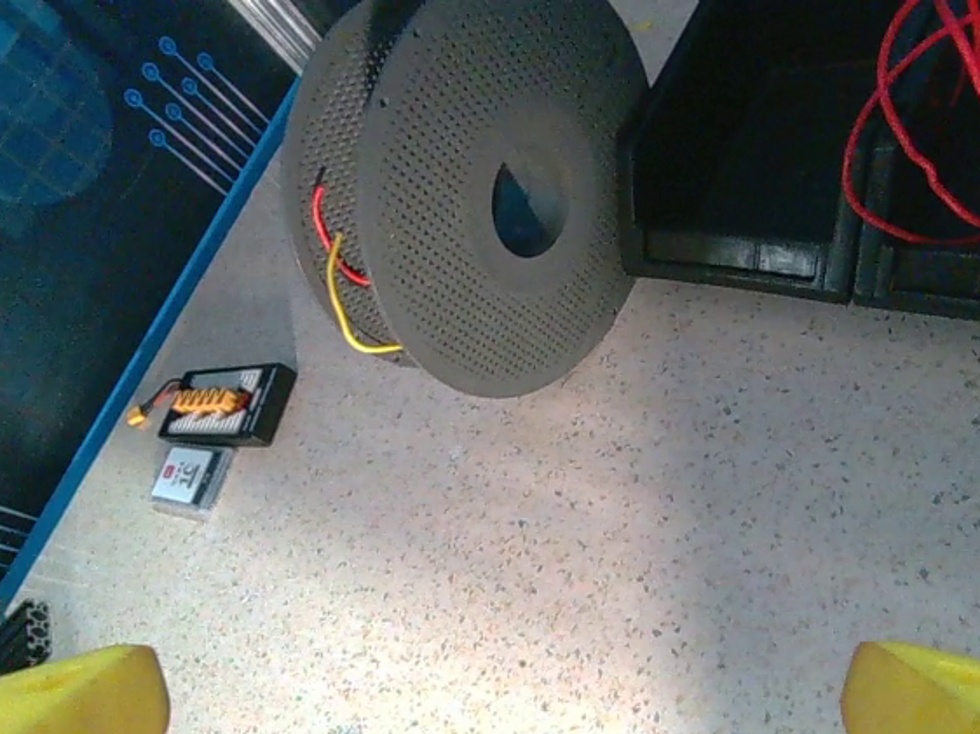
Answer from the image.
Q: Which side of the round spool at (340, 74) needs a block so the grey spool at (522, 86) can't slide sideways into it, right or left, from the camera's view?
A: Right
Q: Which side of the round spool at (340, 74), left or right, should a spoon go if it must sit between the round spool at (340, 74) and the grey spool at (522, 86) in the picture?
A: Right
